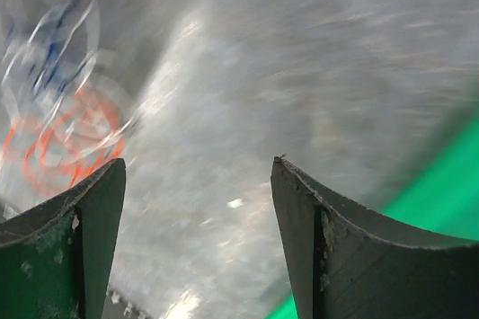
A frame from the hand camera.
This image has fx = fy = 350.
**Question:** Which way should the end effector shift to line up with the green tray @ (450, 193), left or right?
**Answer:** right

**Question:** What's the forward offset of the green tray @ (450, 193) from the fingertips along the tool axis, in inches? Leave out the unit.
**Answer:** 0.9

